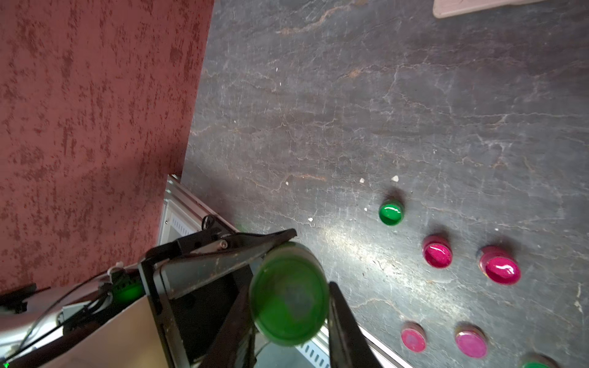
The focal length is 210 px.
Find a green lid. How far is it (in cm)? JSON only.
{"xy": [289, 292], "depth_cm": 8.2}
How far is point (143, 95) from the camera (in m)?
0.495
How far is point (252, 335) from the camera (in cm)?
8.9
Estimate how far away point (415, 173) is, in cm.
29.6
